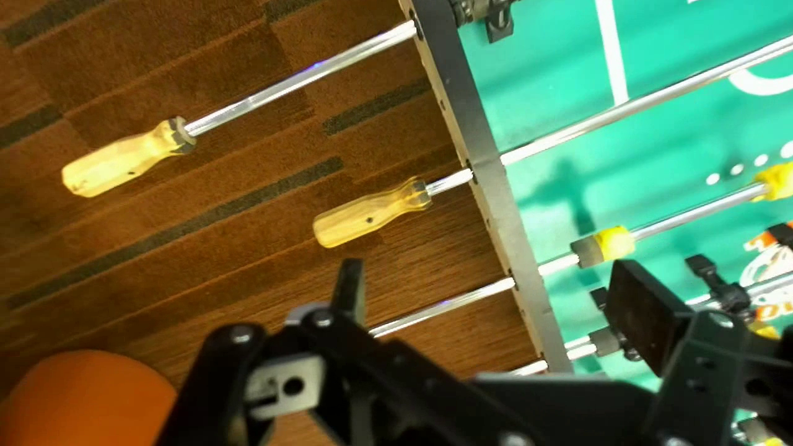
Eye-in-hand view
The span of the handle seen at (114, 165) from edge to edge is 34 mm.
